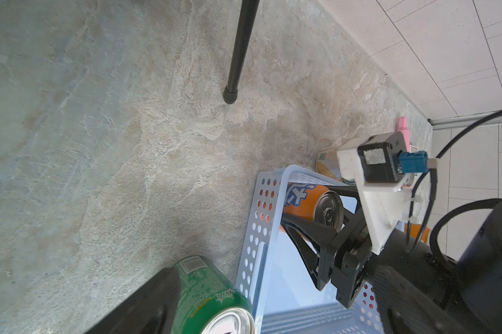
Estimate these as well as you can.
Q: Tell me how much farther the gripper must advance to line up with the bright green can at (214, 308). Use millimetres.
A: 36 millimeters
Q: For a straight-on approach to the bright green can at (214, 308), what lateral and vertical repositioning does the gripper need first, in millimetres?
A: Left by 50 millimeters / down by 89 millimeters
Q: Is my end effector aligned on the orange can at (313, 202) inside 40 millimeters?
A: No
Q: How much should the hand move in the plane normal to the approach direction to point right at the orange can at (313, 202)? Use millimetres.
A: Right by 38 millimeters / down by 60 millimeters
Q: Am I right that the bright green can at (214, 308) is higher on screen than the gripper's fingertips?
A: No
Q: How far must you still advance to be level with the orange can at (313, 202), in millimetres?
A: 122 millimeters
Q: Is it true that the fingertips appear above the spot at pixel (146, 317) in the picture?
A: Yes
